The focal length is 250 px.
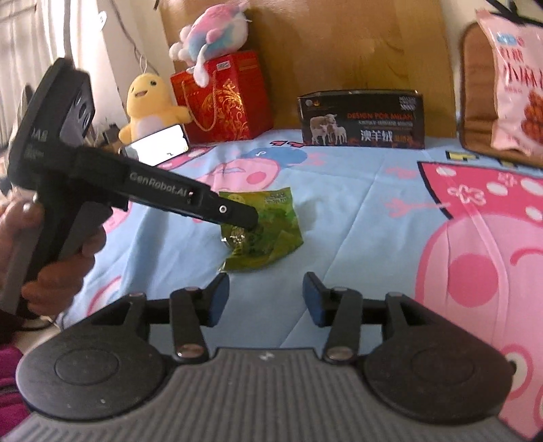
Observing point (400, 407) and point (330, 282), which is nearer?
point (400, 407)

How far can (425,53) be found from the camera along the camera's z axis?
0.31 metres

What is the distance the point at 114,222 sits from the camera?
313mm

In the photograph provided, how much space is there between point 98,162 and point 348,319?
0.13m

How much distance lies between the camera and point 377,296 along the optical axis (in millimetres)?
134

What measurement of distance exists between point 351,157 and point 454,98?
0.898 feet

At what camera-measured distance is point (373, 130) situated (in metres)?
0.33

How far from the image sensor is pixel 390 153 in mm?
304

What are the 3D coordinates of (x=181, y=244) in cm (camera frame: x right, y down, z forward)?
(-7.8, 2.6, 23.0)

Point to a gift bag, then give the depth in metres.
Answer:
(222,99), 0.490 metres

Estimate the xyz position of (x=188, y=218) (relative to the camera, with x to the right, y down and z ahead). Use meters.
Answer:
(-0.083, 0.002, 0.268)

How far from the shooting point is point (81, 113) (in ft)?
0.45

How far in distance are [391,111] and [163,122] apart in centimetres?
45.9

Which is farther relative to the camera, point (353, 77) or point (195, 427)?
point (353, 77)

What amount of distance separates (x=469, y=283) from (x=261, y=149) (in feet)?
1.21

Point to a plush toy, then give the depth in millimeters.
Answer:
(210, 34), 380 millimeters

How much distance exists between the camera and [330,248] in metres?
0.18

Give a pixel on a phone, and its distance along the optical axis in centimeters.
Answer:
[158,145], 50.9 centimeters

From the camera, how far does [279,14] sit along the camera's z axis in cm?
40.7

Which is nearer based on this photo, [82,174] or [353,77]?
[82,174]
